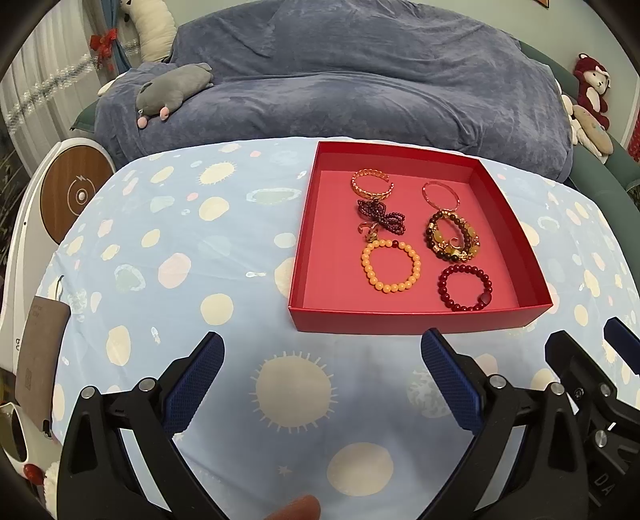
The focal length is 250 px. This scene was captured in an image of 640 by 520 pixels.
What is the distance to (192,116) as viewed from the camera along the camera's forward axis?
0.739 m

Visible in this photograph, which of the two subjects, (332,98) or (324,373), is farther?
(332,98)

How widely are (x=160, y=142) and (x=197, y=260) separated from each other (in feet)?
2.867

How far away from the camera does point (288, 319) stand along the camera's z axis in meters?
0.214

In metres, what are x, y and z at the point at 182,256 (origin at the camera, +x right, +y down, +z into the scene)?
(-0.164, -0.004, 0.260)

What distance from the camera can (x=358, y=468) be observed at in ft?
0.444

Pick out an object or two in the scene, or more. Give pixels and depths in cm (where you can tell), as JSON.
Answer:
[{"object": "brown tag", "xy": [40, 352]}, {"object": "gold chain cuff", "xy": [372, 184]}, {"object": "shallow red box", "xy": [304, 224], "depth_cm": 22.0}, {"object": "thin rose-gold bangle", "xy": [440, 195]}, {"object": "purple bead bow", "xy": [381, 216], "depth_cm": 27.0}]

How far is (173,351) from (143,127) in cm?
106.3

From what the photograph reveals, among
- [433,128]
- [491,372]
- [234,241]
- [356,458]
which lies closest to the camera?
[356,458]

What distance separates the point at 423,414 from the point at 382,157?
1.014 feet

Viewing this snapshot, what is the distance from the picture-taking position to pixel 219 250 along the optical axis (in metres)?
0.263

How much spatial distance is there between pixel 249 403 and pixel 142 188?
1.393 feet

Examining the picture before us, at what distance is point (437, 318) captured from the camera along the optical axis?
0.166 m

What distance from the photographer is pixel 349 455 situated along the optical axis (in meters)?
0.143

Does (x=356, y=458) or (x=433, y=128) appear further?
(x=433, y=128)

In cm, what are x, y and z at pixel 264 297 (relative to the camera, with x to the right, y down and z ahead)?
(-5.3, 3.5, 22.8)

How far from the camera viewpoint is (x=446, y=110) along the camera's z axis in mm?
682

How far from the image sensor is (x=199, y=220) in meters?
0.295
